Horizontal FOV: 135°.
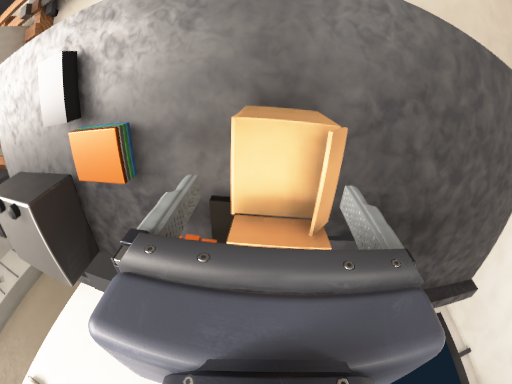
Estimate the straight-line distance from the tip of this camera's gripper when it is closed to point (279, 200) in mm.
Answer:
98

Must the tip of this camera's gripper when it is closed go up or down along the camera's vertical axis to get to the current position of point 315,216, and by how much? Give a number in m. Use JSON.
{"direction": "down", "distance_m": 0.026}

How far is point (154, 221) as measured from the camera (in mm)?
105

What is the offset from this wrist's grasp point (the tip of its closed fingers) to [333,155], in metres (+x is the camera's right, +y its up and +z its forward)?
(0.063, 0.035, 0.036)

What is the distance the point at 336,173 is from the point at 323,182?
1.33 inches

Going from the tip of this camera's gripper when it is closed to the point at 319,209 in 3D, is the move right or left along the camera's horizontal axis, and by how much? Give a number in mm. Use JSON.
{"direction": "right", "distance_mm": 54}

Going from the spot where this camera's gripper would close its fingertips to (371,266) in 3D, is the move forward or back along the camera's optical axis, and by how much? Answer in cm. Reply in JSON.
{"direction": "back", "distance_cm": 9.6}

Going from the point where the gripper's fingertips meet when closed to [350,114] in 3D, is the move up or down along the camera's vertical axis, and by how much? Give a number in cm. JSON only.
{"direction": "up", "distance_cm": 12.8}

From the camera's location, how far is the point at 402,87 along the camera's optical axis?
0.945 ft

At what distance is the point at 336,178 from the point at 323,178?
3.9 cm

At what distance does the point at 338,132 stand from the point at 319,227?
112 millimetres

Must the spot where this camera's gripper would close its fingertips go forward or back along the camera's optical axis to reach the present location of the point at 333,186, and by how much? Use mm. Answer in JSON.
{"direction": "forward", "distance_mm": 69}

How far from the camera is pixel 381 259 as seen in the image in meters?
0.070

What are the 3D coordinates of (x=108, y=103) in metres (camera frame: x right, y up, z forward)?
(-0.287, 0.172, 0.333)

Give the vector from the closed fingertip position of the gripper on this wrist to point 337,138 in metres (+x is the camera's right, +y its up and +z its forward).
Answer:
(0.065, 0.050, 0.030)

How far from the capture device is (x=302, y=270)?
0.220 ft

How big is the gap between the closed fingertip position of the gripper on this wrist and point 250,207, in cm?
10.7

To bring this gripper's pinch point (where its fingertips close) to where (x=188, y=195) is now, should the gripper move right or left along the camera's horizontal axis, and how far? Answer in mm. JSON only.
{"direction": "left", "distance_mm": 57}

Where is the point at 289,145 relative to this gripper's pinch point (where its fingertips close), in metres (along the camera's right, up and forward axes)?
(0.024, 0.049, 0.063)

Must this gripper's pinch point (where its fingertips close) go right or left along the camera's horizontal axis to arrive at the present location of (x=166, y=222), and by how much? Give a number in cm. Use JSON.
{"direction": "left", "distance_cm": 5.9}
